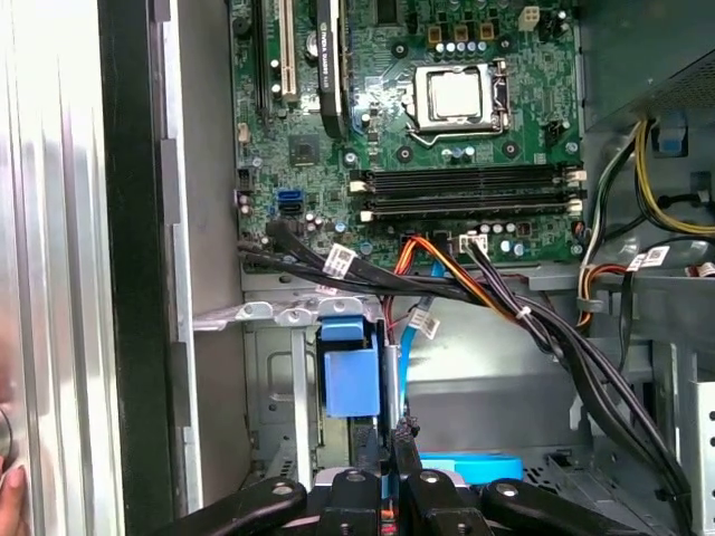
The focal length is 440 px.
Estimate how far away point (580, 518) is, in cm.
9.7
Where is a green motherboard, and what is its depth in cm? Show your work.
Location: (450, 139)
Opposite edges: (236, 134), (579, 134)
Size in pixels = 579 − 236 = 343 px
Actual size ≈ 24.3 cm
Distance from the camera = focal length × actual size ÷ size in pixels = 440 × 24.3 ÷ 343 = 31.2 cm
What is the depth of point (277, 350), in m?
0.330
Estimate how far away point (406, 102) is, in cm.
31.2
